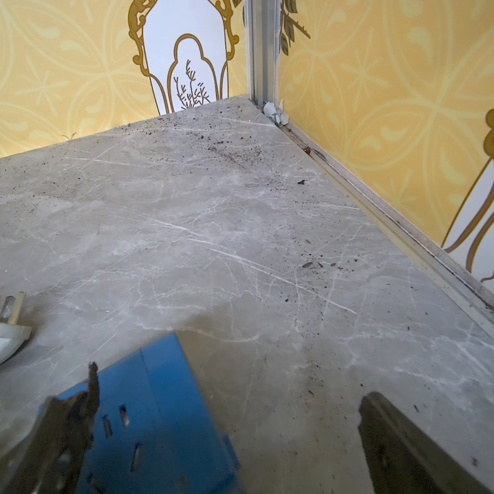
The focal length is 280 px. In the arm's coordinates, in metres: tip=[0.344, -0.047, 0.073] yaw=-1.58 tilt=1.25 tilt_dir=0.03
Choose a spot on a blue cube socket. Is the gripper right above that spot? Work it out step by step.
Blue cube socket: pixel (160, 406)
Where the gripper would land: (236, 453)
Error right in the picture ≈ -0.024 m
Error up in the picture ≈ 0.003 m
Picture right, in the arm's axes = (cos(yaw), sin(yaw)) = (cos(-1.58), sin(-1.58)) = (-0.009, -1.000)
Picture up, in the arm's axes = (-sin(yaw), cos(yaw)) = (1.000, -0.009)
Move = error right × picture right + error up × picture up = -0.024 × (-0.009, -1.000) + 0.003 × (1.000, -0.009) = (0.003, 0.024) m
Target = tip + move = (0.344, -0.047) + (0.003, 0.024) = (0.347, -0.023) m
Length of the move = √(0.003² + 0.024²) = 0.024 m
Lined up (within 0.02 m)? 0.024 ≥ 0.02, so no
